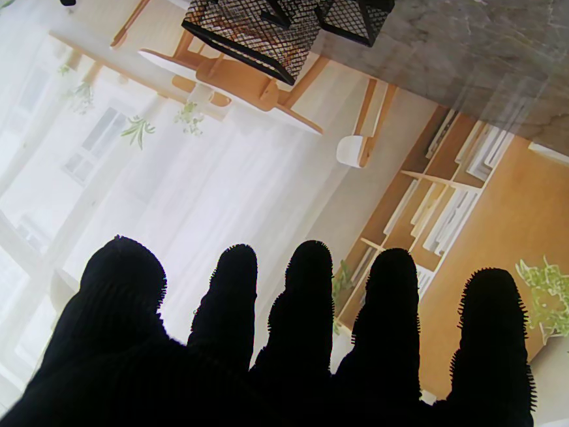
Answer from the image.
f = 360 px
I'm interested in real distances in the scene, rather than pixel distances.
point 449,246 / point 534,136 distance - 6.7 in.
sensor-to-point 534,136 distance - 17.1 in.
point 339,118 → point 2,251 length - 25.9 in.
point 2,251/point 528,90 closer to camera - Point 528,90.
sensor-to-point 339,118 distance - 21.4 in.
closest between point 54,164 and point 449,246 - Point 449,246.
3D distance between point 54,164 and point 40,187 - 1.9 in.
point 40,187 depth value - 26.9 in.
